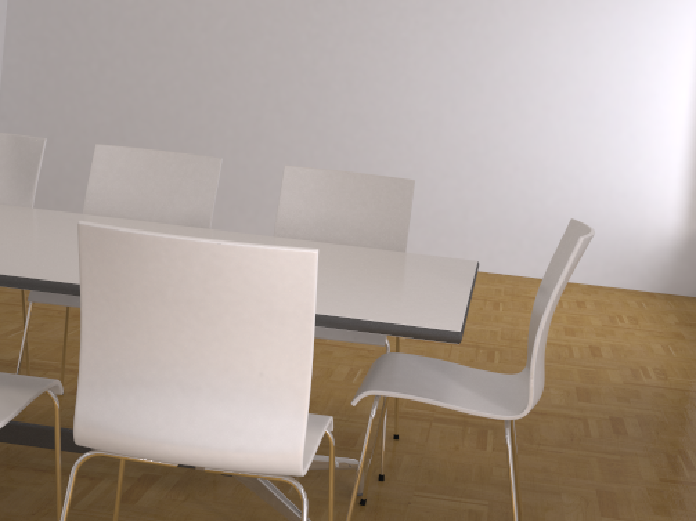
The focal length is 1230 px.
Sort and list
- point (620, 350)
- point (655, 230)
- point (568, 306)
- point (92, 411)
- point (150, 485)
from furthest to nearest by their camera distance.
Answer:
point (655, 230) > point (568, 306) > point (620, 350) > point (150, 485) > point (92, 411)

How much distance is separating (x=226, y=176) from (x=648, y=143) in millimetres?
3017

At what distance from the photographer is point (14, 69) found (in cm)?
902

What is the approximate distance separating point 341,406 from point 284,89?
4.40 metres

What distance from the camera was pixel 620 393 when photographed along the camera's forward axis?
547 centimetres

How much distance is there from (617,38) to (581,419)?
419 centimetres

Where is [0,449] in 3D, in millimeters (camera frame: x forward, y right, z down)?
(3889, -1077, 585)

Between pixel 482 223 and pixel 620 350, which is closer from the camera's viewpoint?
pixel 620 350

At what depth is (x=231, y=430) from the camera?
96.6 inches

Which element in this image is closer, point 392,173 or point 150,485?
point 150,485

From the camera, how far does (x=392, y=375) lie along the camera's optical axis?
10.9 feet

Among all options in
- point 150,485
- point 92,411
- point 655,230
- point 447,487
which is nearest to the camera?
point 92,411

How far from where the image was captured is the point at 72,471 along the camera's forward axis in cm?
258

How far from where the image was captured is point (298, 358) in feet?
7.97

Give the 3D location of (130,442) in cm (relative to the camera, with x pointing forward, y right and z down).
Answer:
(249, -43, 36)

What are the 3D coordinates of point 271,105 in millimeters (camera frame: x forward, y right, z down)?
(8796, -547, -1116)

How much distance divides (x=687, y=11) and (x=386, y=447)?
5.14 m

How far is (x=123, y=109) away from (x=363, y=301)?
20.7ft

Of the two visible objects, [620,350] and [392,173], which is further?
[392,173]

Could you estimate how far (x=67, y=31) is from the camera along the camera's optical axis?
8.93m

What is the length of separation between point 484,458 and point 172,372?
2076 mm

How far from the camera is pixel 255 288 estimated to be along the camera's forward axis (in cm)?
236

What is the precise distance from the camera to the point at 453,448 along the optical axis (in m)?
4.38
